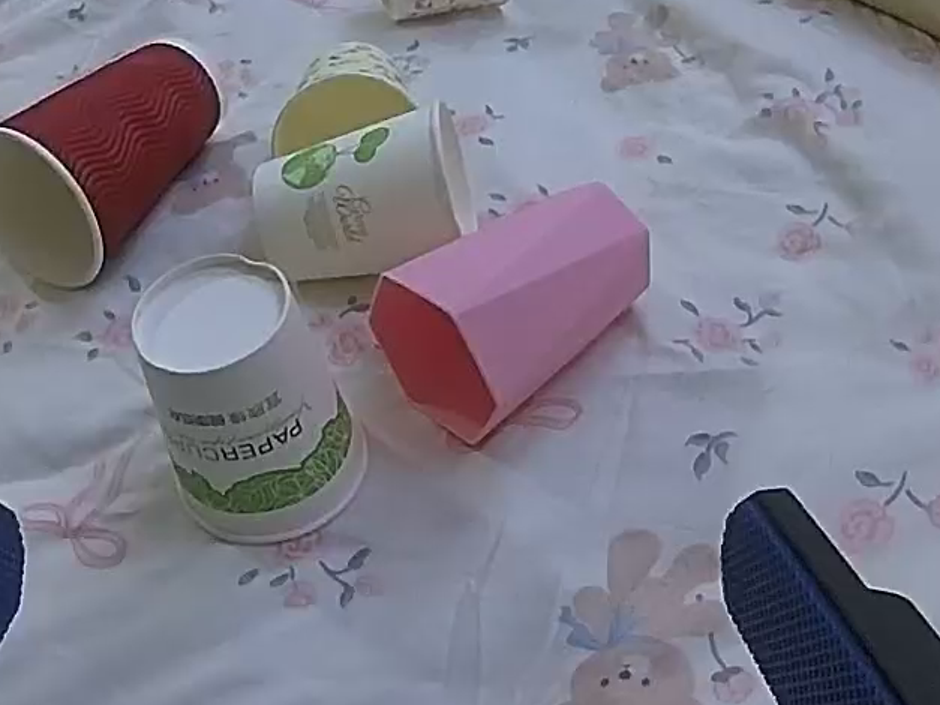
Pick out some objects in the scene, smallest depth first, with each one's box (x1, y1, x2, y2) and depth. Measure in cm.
1. white green paper cup: [130, 254, 366, 544], 28.5 cm
2. pink plastic cup: [369, 183, 649, 444], 29.3 cm
3. white green paper cup: [252, 104, 474, 280], 35.5 cm
4. white green paper cup: [271, 42, 415, 153], 39.3 cm

